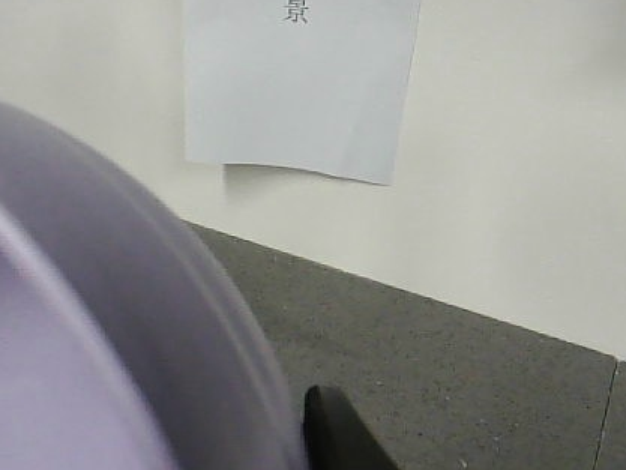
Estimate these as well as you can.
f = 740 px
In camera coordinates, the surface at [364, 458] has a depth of 3.7 in.
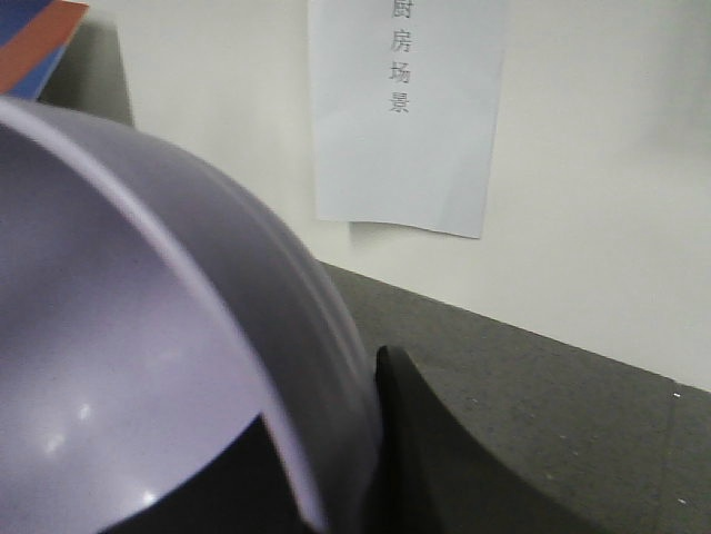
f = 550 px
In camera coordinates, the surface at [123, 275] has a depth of 5.7 in.
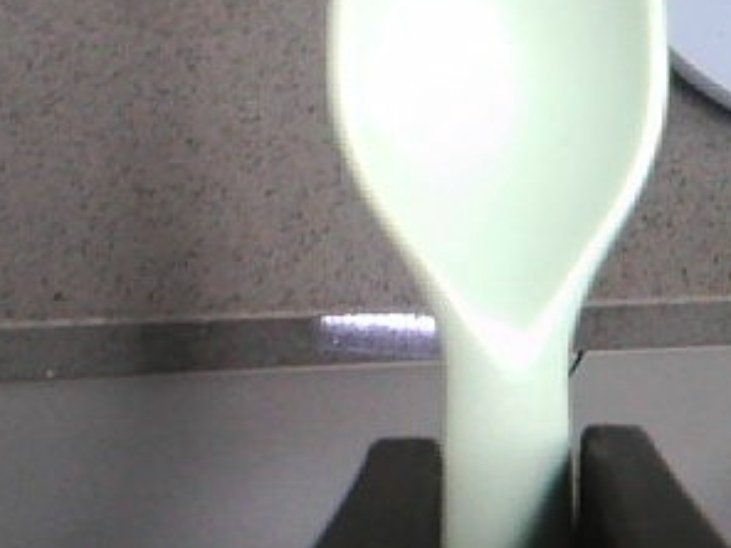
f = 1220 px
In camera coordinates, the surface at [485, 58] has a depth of 5.4 in.
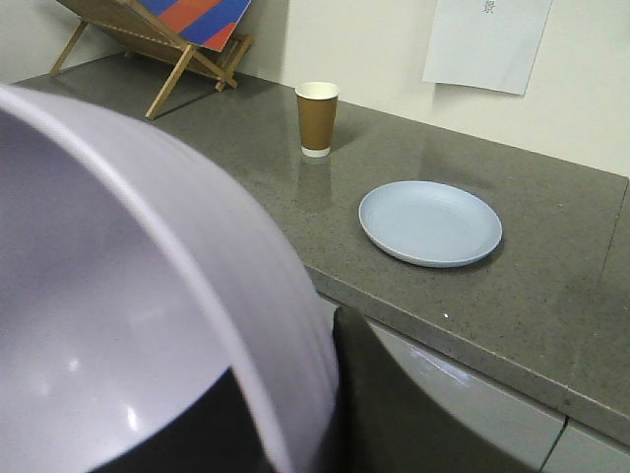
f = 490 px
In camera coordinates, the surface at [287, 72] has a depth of 51.6 in.
